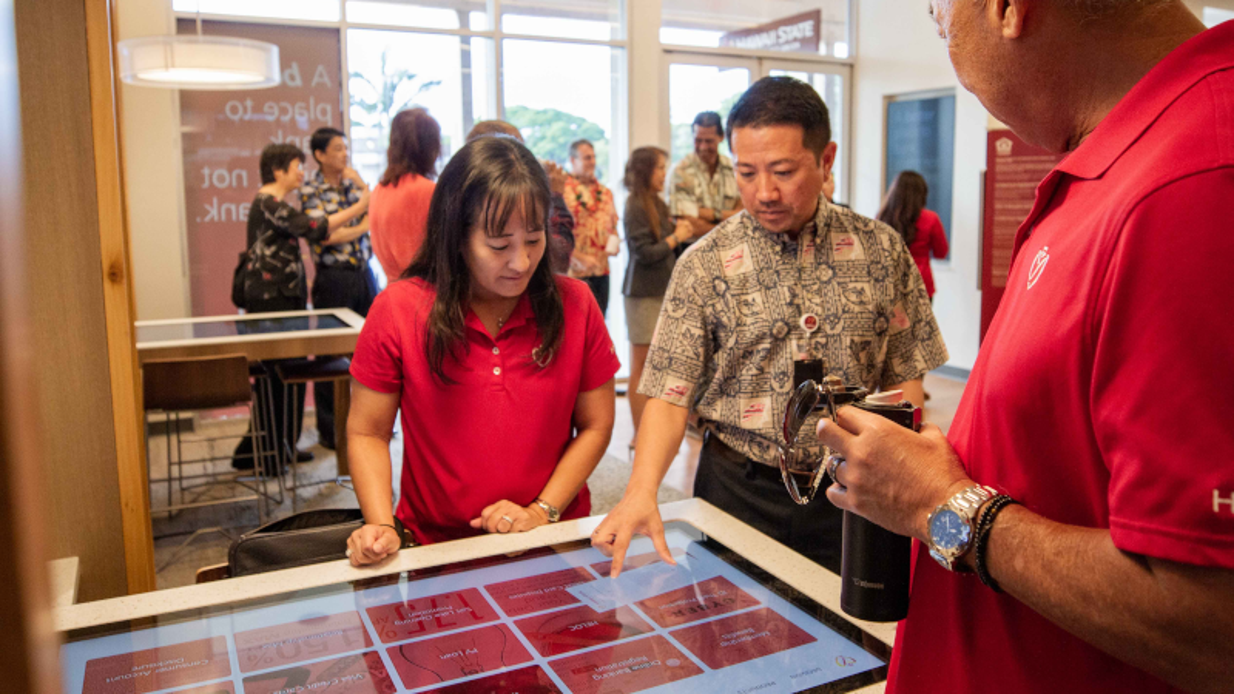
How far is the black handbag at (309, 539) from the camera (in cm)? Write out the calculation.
Opposite edges: (227, 565), (412, 534)
Physical size ~ 33.0 cm
Size in pixels = sqrt((412 - 227)**2 + (565 - 534)**2) = 188 px
Focal length ~ 900 px
Depth = focal length * physical size / size in pixels = 900 * 33.0 / 188 = 158.0 cm
